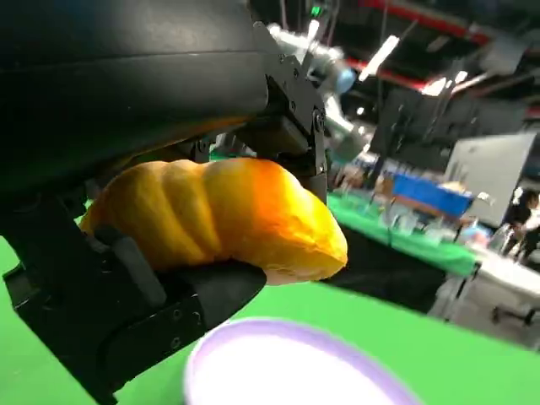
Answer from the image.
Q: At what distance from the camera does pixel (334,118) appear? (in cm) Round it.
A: 185 centimetres
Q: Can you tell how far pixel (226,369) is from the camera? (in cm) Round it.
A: 26 centimetres
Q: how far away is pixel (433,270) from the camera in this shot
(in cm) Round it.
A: 112 centimetres
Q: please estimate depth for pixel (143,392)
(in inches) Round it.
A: 9 inches
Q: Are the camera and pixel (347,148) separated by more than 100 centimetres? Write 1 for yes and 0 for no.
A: 1
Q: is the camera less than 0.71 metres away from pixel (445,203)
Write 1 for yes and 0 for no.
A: 0
